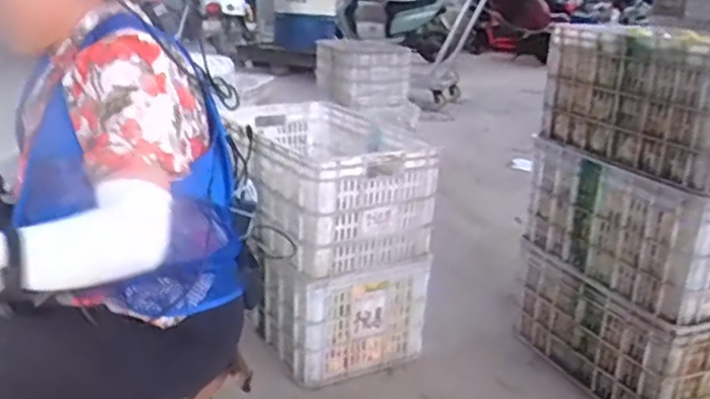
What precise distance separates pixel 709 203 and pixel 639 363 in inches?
17.46

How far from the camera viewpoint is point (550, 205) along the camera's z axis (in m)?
1.636

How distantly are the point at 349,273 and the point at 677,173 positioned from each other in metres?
0.752

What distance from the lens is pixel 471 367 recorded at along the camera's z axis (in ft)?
5.242

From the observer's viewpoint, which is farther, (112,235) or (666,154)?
(666,154)

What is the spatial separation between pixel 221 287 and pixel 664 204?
872mm

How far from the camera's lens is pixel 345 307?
1537mm

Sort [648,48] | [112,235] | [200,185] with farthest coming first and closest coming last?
[648,48]
[200,185]
[112,235]

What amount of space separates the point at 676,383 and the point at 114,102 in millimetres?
1256

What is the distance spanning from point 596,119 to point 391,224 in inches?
20.94

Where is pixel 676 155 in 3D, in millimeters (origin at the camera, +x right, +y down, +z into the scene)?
(680, -93, 1399)

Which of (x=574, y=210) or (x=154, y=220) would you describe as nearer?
(x=154, y=220)

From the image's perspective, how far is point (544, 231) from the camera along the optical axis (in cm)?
166.3

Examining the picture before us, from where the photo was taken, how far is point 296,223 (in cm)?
145.1

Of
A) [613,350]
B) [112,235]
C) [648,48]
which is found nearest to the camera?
[112,235]

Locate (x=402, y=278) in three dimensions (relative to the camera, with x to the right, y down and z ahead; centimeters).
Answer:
(11.1, 18.5, 155.7)

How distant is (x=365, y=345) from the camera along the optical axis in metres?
1.595

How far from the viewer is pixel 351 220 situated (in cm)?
145.3

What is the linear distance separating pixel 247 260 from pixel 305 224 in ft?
0.631

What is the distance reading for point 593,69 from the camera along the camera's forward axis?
157.9cm

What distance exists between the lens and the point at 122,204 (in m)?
0.846

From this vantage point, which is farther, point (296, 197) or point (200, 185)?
point (296, 197)

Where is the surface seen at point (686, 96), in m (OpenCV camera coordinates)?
(0.644, -0.201, 1.288)
